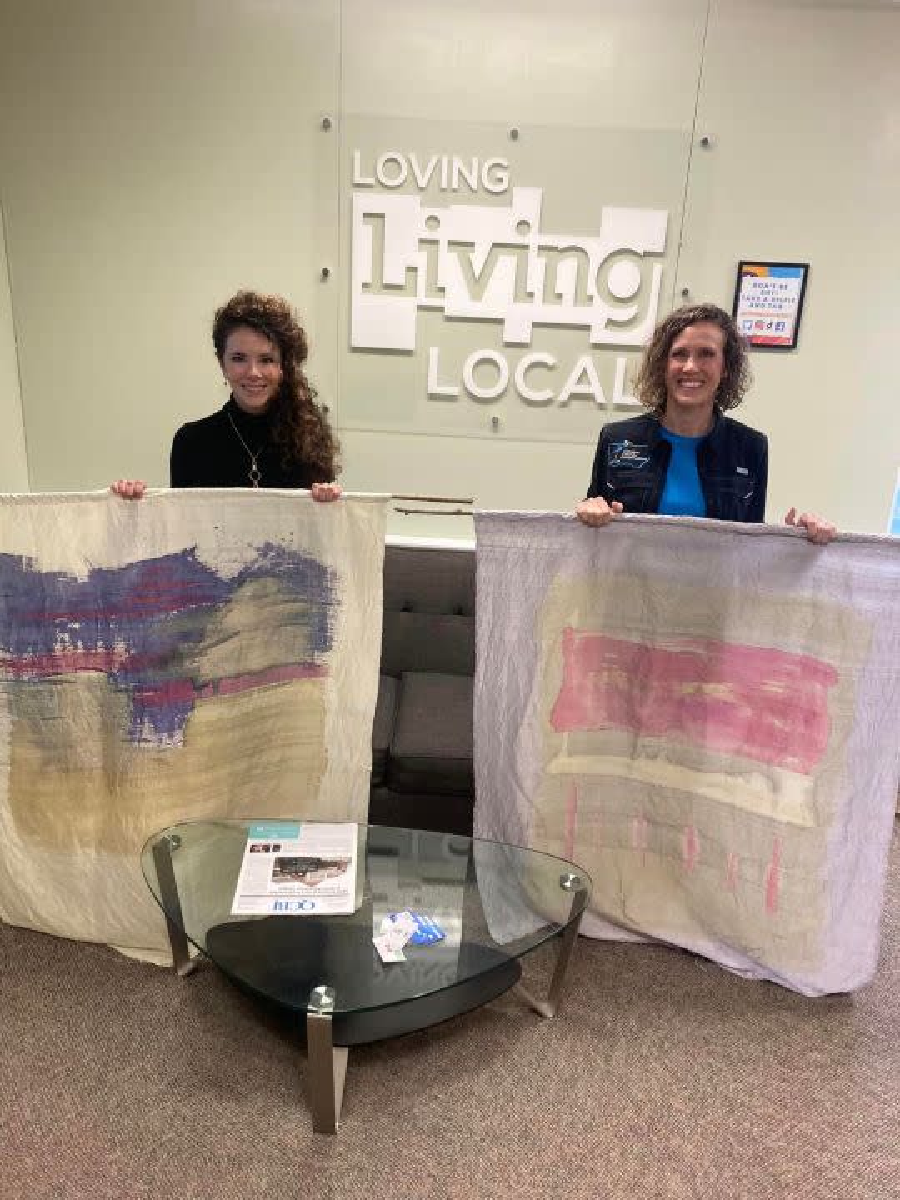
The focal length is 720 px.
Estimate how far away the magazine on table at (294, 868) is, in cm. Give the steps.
Edge pixels: (239, 869), (357, 868)
True size: about 23.3 cm
Size in the image = sqrt((357 - 239)^2 + (869 - 868)^2) = 118 px
Distance from the camera = focal length * true size / size in the image = 720 * 23.3 / 118 = 142.2 cm
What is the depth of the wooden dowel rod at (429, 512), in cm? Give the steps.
Edge pixels: (394, 511), (473, 512)
True size: about 27.4 cm
Size in the image = sqrt((473 - 394)^2 + (512 - 511)^2) = 79 px
Distance from the camera = focal length * true size / size in the image = 720 * 27.4 / 79 = 249.7 cm
